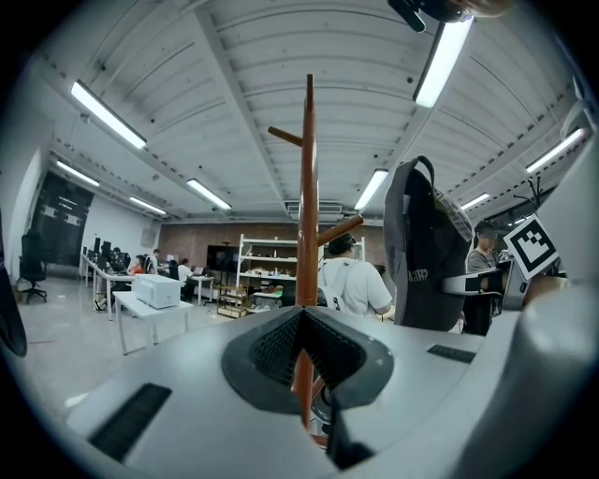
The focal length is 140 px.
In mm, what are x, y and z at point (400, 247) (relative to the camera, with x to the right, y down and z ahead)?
(130, 12, 163)

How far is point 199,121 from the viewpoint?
1.192 meters

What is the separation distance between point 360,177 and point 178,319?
4329 mm

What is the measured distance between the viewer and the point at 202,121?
1.202 m

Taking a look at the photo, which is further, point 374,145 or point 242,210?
point 242,210

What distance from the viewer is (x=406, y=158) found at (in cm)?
166.3

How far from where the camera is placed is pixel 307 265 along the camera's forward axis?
0.197m

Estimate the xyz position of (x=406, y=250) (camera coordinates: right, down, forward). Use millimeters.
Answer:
(136, 16, 157)

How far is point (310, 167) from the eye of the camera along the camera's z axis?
237 mm

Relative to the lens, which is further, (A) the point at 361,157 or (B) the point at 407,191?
(A) the point at 361,157

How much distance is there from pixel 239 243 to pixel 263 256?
40.51 inches

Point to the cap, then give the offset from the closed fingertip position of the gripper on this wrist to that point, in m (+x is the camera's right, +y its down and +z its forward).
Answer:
(422, 244), offset (0.163, -0.044, 0.053)

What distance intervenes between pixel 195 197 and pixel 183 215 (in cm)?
152.6

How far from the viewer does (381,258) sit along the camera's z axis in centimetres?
343.6

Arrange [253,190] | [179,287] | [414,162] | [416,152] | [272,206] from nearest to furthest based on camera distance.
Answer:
[414,162]
[179,287]
[416,152]
[253,190]
[272,206]

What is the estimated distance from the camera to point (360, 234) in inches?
142.09

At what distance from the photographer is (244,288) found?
10.003ft

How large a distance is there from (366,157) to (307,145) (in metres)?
2.090
